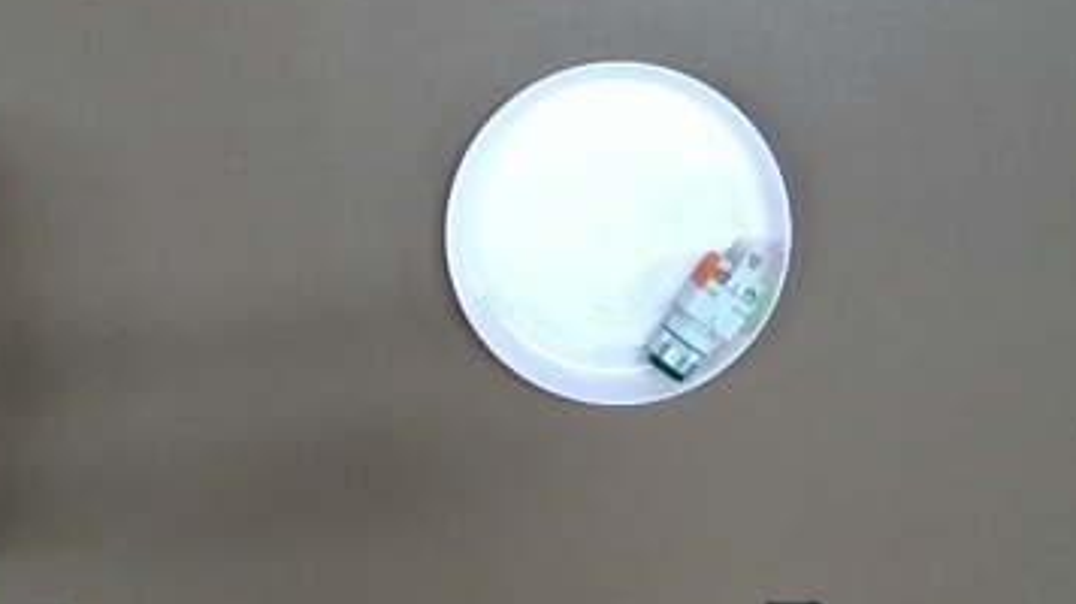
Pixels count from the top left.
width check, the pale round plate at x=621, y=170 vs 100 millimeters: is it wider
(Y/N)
Y.
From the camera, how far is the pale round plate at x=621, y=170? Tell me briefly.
About 637 millimeters.
